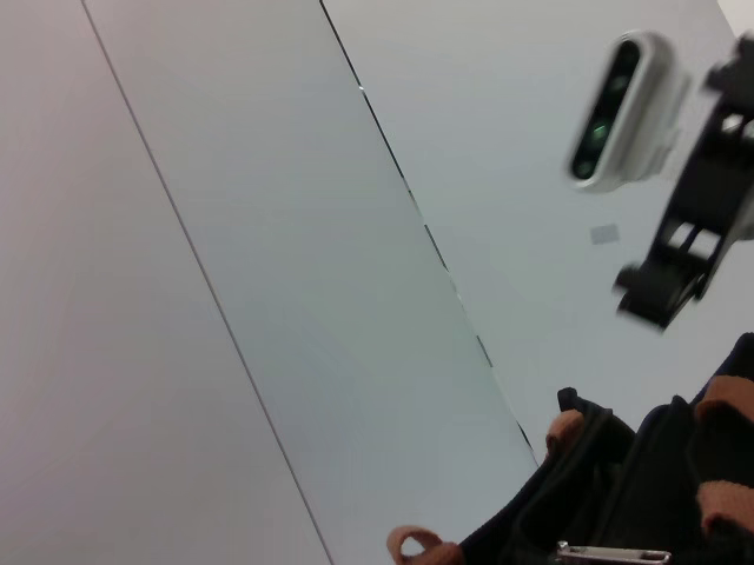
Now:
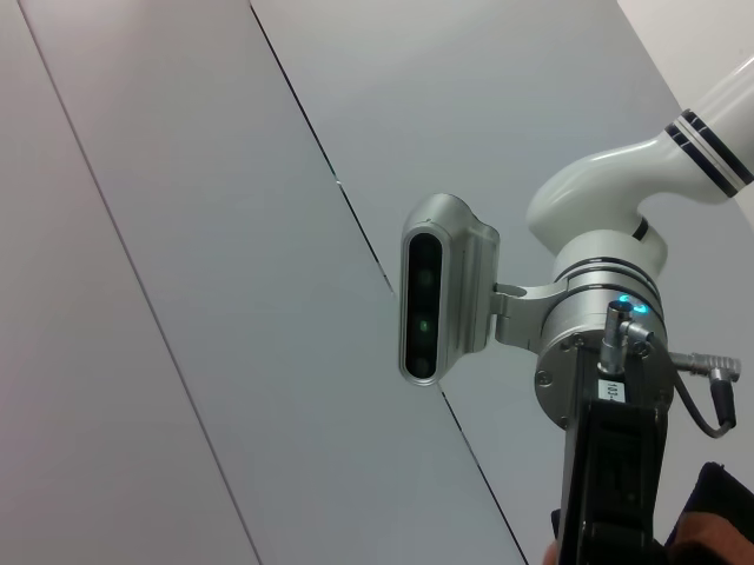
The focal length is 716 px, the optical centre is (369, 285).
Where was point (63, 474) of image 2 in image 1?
[92, 356]
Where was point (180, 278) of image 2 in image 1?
[200, 173]
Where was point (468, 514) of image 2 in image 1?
[482, 412]
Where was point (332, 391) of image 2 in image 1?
[352, 290]
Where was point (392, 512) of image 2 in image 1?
[409, 406]
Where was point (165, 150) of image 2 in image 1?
[182, 40]
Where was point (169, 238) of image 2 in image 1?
[188, 132]
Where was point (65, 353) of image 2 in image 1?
[89, 242]
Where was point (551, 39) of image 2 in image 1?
out of view
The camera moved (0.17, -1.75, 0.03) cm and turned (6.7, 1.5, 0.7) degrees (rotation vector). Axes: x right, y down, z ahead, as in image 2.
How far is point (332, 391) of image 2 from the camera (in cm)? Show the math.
Same point in image 1: (352, 290)
Lens distortion: small
Without the rotation = (352, 290) rotated by (-6.7, -1.5, -0.7) degrees = (334, 375)
Parallax in y = 375 - 391 = -16 px
Pixels from centre = 375 - 285 = 90 px
Depth = (focal length * move down - pixels from centre * move ahead) / parallax = (716 * (-1.75) - 90 * 0.03) / (-16) = (-1253 - 2.7) / (-16) = -1255.7 / (-16) = 78.5 cm
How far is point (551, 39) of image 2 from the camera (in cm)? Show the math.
Same point in image 1: out of view, so can't triangulate
Depth by eye ≈ 92.1 cm
